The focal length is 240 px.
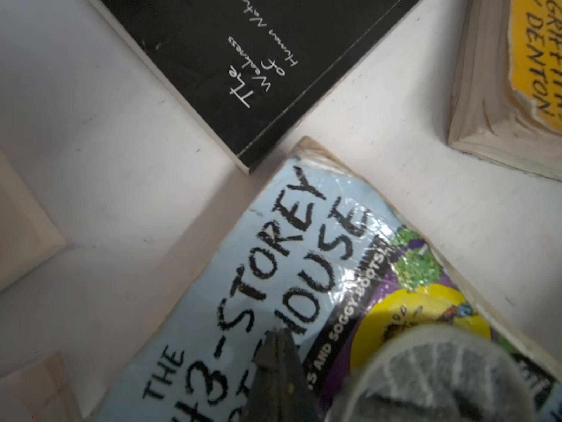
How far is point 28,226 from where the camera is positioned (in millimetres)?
87

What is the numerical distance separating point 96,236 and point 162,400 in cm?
6.1

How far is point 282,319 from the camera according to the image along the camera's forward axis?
8.3 cm

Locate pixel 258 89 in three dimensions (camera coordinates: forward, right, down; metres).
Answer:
(0.102, -0.010, -0.049)

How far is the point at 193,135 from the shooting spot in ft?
0.331

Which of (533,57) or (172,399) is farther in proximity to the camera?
(533,57)

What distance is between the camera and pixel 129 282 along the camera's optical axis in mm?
93

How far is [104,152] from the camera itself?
0.093m

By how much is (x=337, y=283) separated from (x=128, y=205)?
86 mm

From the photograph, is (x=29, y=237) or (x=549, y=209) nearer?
(x=29, y=237)

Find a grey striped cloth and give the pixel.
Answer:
(439,376)

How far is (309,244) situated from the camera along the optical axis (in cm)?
8.7

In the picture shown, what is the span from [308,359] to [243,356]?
22mm

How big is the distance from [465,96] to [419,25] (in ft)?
0.133

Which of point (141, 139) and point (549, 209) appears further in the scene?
point (549, 209)

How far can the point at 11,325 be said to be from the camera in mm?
86

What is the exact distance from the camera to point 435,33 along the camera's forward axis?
0.390 ft

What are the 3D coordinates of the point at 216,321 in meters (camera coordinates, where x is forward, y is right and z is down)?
(0.083, -0.023, 0.036)
